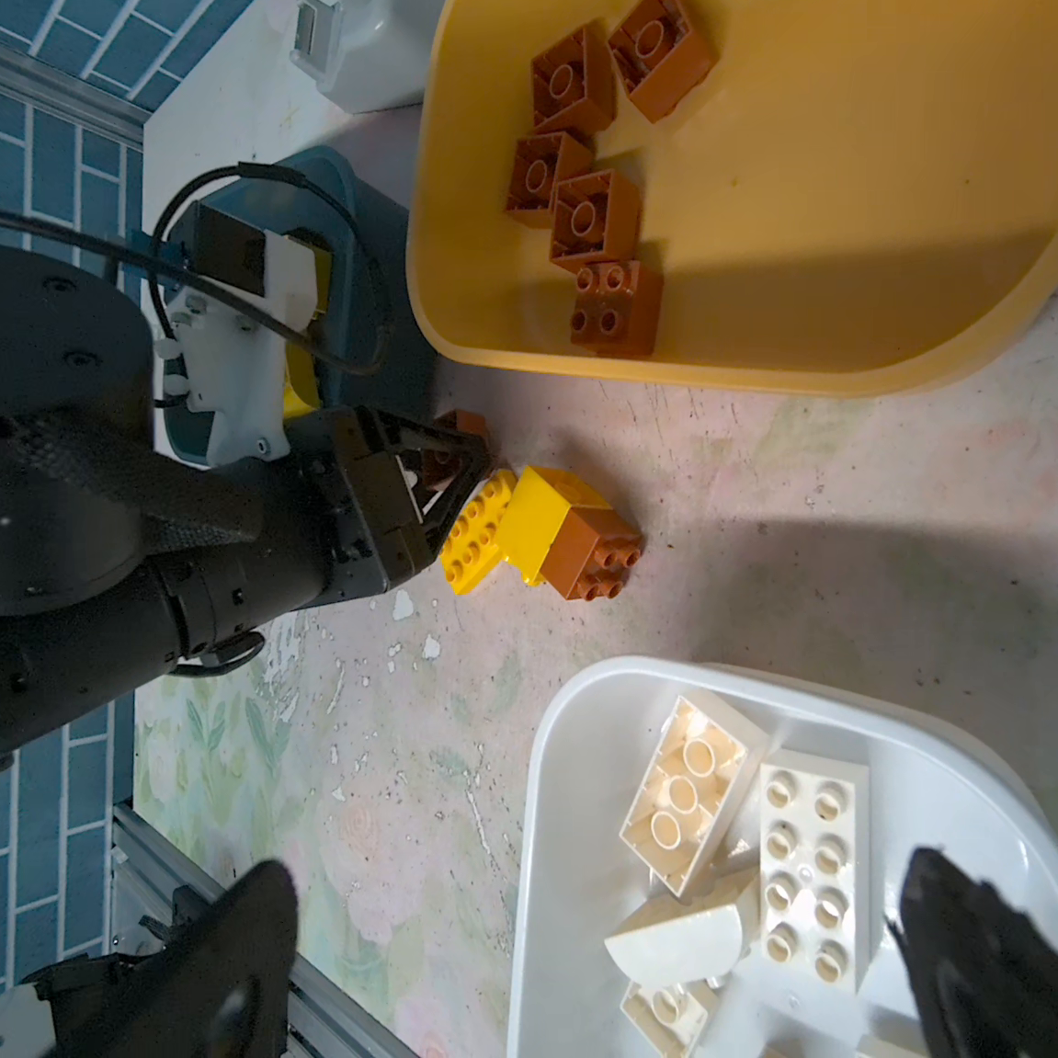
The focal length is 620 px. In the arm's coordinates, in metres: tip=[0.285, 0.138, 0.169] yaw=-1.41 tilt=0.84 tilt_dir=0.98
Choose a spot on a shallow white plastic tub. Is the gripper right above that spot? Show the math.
Shallow white plastic tub: at (918, 811)
Going straight down, the gripper lands at: (866, 711)
Error right in the image ≈ 0.017 m
Error up in the image ≈ -0.029 m
Image right, in the arm's axes = (cos(yaw), sin(yaw)) = (cos(-1.41), sin(-1.41)) = (0.160, -0.987)
Image up, in the arm's axes = (-sin(yaw), cos(yaw)) = (0.987, 0.160)
Move = error right × image right + error up × image up = 0.017 × (0.160, -0.987) + (-0.029) × (0.987, 0.160) = (-0.026, -0.021) m
Target = tip + move = (0.285, 0.138) + (-0.026, -0.021) = (0.259, 0.117) m
Length of the move = √((-0.026)² + (-0.021)²) = 0.033 m
Lined up (within 0.02 m)? 0.033 ≥ 0.02, so no
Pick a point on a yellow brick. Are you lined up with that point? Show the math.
Yellow brick: at (472, 554)
Going straight down, the gripper lands at: (866, 711)
Error right in the image ≈ -0.186 m
Error up in the image ≈ 0.053 m
Image right, in the arm's axes = (cos(yaw), sin(yaw)) = (cos(-1.41), sin(-1.41)) = (0.160, -0.987)
Image up, in the arm's axes = (-sin(yaw), cos(yaw)) = (0.987, 0.160)
Move = error right × image right + error up × image up = -0.186 × (0.160, -0.987) + 0.053 × (0.987, 0.160) = (0.023, 0.192) m
Target = tip + move = (0.285, 0.138) + (0.023, 0.192) = (0.308, 0.330) m
Length of the move = √(0.023² + 0.192²) = 0.193 m
Lined up (within 0.02 m)? 0.193 ≥ 0.02, so no
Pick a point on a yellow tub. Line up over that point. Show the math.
Yellow tub: at (876, 178)
Going straight down, the gripper lands at: (866, 711)
Error right in the image ≈ 0.012 m
Error up in the image ≈ 0.172 m
Image right, in the arm's axes = (cos(yaw), sin(yaw)) = (cos(-1.41), sin(-1.41)) = (0.160, -0.987)
Image up, in the arm's axes = (-sin(yaw), cos(yaw)) = (0.987, 0.160)
Move = error right × image right + error up × image up = 0.012 × (0.160, -0.987) + 0.172 × (0.987, 0.160) = (0.172, 0.016) m
Target = tip + move = (0.285, 0.138) + (0.172, 0.016) = (0.457, 0.154) m
Length of the move = √(0.172² + 0.016²) = 0.173 m
Lined up already (within 0.02 m)? 0.173 ≥ 0.02, so no
